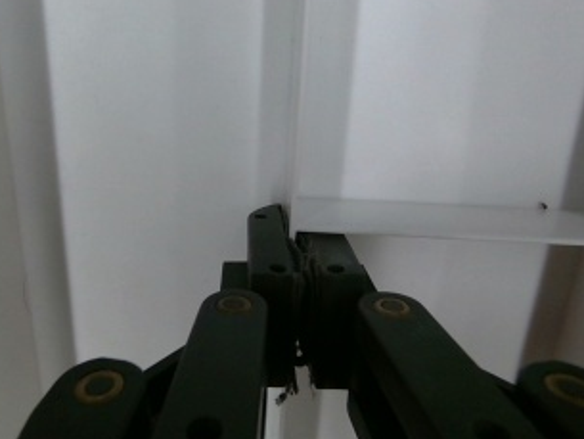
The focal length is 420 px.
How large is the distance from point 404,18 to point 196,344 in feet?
0.424

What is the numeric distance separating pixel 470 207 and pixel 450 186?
0.033ft

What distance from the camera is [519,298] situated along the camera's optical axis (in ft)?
0.552

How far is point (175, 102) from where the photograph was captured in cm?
15.0

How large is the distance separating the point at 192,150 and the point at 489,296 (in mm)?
127

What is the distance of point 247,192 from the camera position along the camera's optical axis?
0.157 metres

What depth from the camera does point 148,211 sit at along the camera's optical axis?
0.528 ft

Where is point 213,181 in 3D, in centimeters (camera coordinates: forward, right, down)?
(15.6, -3.0, -1.4)

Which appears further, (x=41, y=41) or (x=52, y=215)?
(x=52, y=215)

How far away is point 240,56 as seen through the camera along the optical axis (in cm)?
14.6

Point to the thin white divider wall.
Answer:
(462, 221)

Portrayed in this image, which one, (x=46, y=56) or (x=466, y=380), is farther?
(x=46, y=56)

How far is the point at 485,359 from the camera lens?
17.5 centimetres

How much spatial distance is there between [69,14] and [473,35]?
0.461 feet

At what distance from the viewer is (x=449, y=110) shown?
0.496 feet

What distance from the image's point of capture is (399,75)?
0.148m

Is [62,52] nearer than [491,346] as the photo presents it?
Yes

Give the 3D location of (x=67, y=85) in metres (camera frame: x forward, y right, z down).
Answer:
(0.148, -0.084, -0.050)
